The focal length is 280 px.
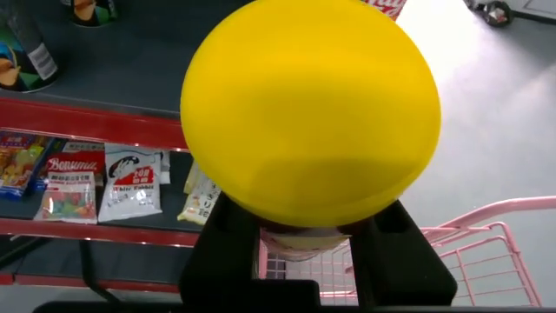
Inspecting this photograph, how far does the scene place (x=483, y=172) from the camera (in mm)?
1767

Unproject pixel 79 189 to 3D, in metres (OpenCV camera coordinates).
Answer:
(-0.455, 0.068, 0.658)

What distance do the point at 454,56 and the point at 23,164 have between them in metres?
2.569

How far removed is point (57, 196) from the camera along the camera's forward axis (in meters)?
0.651

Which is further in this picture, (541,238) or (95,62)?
(541,238)

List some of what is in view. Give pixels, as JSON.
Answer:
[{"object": "yellow-lidded can", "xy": [309, 103]}]

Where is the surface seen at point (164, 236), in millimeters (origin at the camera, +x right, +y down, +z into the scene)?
(-267, 184, 679)

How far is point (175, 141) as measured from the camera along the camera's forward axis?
1.168ft

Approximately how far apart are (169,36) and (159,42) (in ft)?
0.075

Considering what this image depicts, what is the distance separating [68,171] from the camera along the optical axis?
0.664m

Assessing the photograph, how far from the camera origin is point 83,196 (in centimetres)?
65.7

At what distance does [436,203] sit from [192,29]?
1.614m

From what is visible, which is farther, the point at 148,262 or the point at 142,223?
the point at 148,262

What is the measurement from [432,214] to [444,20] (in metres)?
1.699

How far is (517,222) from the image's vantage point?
162.3 centimetres

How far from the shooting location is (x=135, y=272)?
37.95 inches

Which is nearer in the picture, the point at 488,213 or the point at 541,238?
the point at 488,213

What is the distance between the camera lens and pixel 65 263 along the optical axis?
94.7 cm
